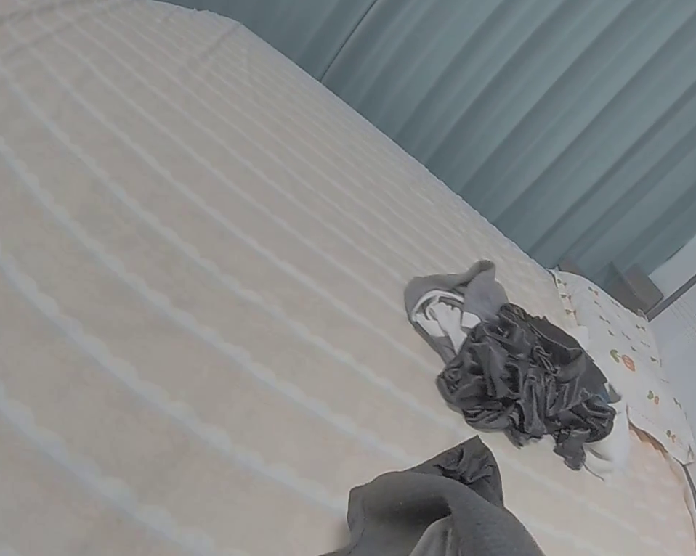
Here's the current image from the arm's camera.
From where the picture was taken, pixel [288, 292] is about 18 in away.
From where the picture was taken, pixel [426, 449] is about 14 in away.
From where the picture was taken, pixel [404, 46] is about 57 in away.
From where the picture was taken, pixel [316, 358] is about 15 in away.
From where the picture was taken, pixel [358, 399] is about 15 in away.
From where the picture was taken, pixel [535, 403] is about 17 in away.
